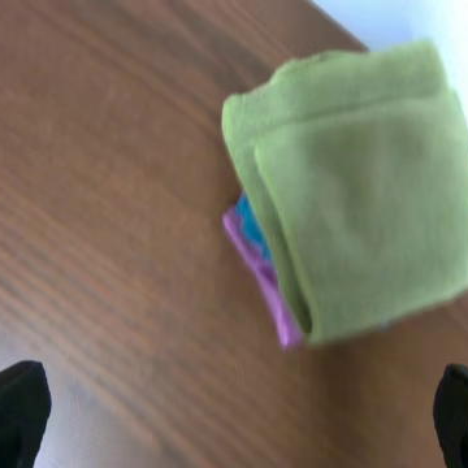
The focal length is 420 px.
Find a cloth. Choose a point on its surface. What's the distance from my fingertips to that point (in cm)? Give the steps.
Where the fingertips would meet: pixel (233, 384), depth ≈ 9.5 cm
Cloth: pixel (346, 135), depth ≈ 25.8 cm
Ahead = object depth - fingertip depth = 25.8 - 9.5 = 16.3 cm
Right of the fingertips ≈ 6.7 cm
Down from the fingertips ≈ -9.4 cm
Straight-line distance = √(ahead² + right² + down²) = √(16.3² + 6.7² + (-9.4)²) = 20.0 cm
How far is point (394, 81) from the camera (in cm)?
26.3
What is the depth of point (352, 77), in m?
0.26
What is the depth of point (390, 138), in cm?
26.2
